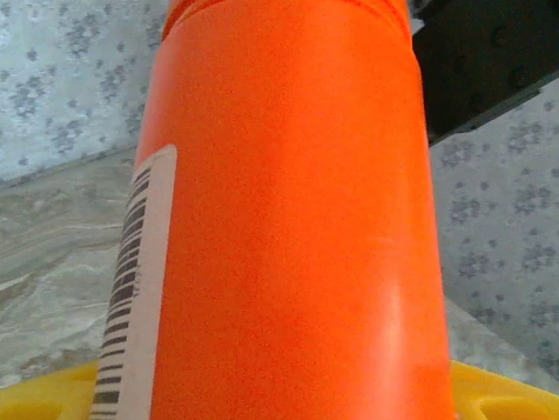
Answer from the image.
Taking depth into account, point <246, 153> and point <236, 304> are 20 mm apart.
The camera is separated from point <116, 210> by 536 mm.
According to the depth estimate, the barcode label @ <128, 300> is 61 mm from the camera.
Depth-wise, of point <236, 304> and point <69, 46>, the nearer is point <236, 304>.
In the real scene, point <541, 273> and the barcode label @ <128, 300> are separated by 715 mm, point to point.
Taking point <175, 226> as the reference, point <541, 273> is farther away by 596 mm.
